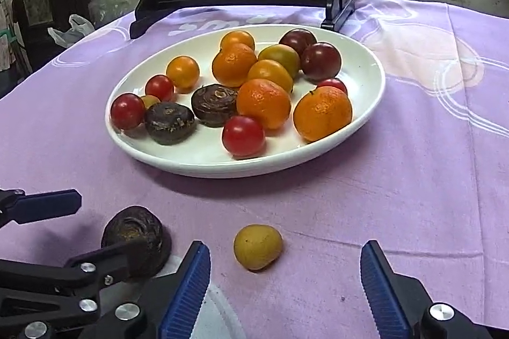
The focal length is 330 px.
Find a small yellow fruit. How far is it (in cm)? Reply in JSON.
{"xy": [258, 247], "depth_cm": 17.6}
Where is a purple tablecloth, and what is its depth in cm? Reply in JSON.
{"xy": [499, 201], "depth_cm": 19.9}
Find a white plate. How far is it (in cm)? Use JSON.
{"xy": [230, 168], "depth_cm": 19.8}
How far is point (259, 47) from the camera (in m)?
0.371
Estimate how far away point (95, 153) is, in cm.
27.3
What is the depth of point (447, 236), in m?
0.188
